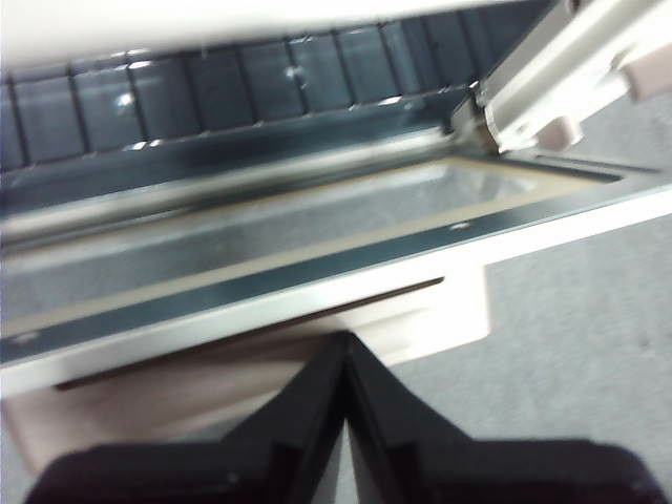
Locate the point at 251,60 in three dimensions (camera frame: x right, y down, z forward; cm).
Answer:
(-4.6, -9.7, 24.1)

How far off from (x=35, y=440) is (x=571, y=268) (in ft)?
1.07

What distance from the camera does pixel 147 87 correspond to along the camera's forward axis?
0.754ft

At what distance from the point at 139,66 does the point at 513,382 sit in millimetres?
290

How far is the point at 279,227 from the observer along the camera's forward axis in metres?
0.21

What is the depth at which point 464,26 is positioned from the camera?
0.27 metres

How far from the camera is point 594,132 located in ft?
1.18

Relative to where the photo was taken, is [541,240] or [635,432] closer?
[541,240]

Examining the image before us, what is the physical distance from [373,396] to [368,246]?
0.160ft

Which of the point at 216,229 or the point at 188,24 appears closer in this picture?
the point at 188,24

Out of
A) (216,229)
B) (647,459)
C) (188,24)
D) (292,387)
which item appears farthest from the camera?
(647,459)

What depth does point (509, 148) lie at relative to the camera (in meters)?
0.23

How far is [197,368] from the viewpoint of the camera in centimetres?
13.5

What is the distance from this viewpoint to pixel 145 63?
0.23 m

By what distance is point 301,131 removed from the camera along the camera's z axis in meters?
0.24

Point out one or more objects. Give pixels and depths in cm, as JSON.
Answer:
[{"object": "handle", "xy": [264, 379], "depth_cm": 14.1}]

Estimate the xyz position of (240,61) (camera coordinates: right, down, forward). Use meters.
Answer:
(-0.052, -0.096, 0.240)

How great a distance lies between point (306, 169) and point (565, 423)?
0.24m
